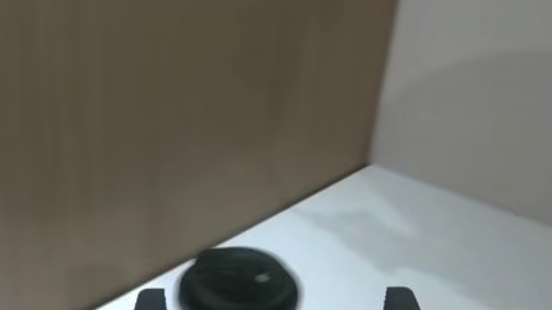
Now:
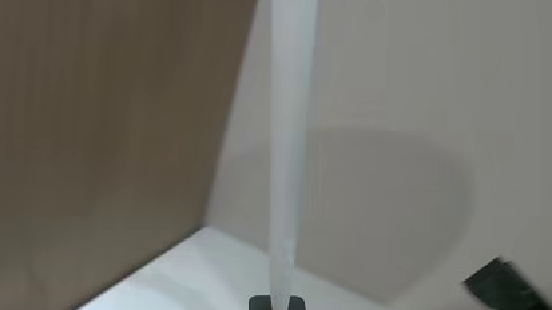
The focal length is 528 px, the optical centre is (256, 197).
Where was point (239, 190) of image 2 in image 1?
[402, 127]
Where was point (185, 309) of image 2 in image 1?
[357, 225]
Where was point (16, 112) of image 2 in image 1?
[220, 37]
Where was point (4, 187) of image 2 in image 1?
[212, 101]
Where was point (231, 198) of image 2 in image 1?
[395, 136]
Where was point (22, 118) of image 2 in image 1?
[223, 42]
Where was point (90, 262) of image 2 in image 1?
[274, 181]
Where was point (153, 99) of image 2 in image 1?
[322, 34]
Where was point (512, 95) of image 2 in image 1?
out of view
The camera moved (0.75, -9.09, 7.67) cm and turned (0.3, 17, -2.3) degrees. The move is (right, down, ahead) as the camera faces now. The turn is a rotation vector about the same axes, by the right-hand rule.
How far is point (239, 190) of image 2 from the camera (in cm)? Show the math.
Same point in image 1: (402, 127)
Lens distortion: small
Without the rotation = (402, 127) rotated by (-0.3, -17, 2.3) degrees = (244, 135)
Parallax in y = 135 - 190 = -55 px
Pixels from centre = 135 - 197 = -62 px
Depth = (focal length * move down - pixels from centre * move ahead) / parallax = (528 * (-9.09) - (-62) * 7.67) / (-55) = (-4799.52 - (-475.54)) / (-55) = -4323.98 / (-55) = 78.6 cm
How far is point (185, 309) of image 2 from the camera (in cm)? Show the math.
Same point in image 1: (357, 225)
Lens distortion: small
Without the rotation = (357, 225) rotated by (-0.3, -17, 2.3) degrees = (198, 228)
Parallax in y = 228 - 309 = -81 px
Pixels from centre = 228 - 197 = 31 px
Depth = (focal length * move down - pixels from centre * move ahead) / parallax = (528 * (-9.09) - 31 * 7.67) / (-81) = (-4799.52 - 237.77) / (-81) = -5037.29 / (-81) = 62.2 cm
